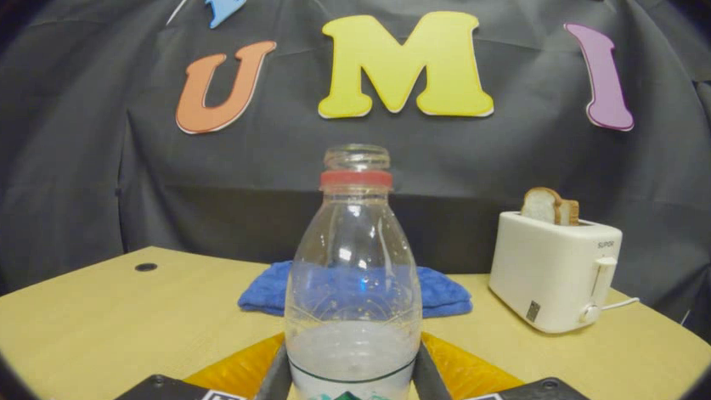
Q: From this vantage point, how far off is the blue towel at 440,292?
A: 396 mm.
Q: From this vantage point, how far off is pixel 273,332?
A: 304 mm.
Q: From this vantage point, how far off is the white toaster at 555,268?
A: 267 mm.
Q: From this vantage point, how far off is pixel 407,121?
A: 519 mm.
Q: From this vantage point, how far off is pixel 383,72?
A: 528 mm.
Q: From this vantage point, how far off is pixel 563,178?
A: 427 mm.
